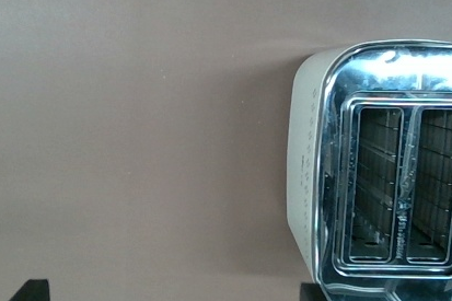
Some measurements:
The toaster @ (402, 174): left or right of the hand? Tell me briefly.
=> I'm going with right.
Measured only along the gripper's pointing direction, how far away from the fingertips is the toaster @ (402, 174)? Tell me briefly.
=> The toaster @ (402, 174) is 213mm ahead.
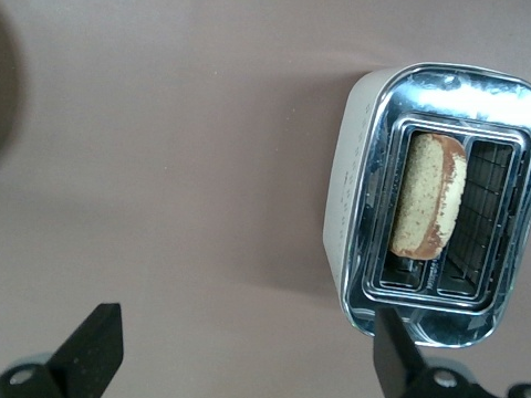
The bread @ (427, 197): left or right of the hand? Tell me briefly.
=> I'm going with right.
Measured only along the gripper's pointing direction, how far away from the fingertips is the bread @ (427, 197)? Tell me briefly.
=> The bread @ (427, 197) is 173mm ahead.
